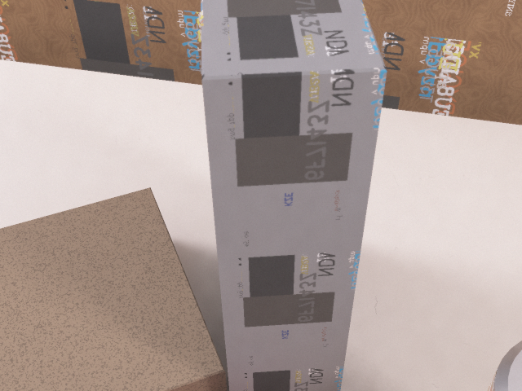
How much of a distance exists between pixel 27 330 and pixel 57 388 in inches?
1.65

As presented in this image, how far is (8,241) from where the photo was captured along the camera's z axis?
40.7cm

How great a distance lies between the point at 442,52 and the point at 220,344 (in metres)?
0.320

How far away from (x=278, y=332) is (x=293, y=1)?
147mm

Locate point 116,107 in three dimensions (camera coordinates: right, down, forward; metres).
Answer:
(-0.126, -0.077, 0.581)

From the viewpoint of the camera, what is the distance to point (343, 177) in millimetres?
235

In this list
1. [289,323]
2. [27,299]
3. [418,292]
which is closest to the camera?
[289,323]

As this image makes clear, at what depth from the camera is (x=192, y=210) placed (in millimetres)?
491

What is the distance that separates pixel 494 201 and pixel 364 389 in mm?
190

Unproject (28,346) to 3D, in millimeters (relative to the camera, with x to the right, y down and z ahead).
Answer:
(-123, 80, 354)

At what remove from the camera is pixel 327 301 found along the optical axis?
0.287 m

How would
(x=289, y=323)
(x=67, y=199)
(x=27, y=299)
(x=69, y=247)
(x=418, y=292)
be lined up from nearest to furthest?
(x=289, y=323)
(x=27, y=299)
(x=69, y=247)
(x=418, y=292)
(x=67, y=199)

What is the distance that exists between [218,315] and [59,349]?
108mm

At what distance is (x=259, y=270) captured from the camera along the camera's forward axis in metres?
0.269

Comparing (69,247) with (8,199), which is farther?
(8,199)

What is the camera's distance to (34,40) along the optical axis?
2.158 feet

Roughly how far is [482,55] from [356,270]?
14.04 inches

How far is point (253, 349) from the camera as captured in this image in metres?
0.309

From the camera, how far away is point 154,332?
14.14 inches

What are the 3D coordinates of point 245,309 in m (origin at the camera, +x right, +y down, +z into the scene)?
(-0.006, 0.049, 0.287)

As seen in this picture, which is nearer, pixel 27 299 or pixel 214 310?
pixel 27 299

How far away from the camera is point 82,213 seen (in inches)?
16.65

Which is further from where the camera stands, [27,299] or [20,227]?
[20,227]
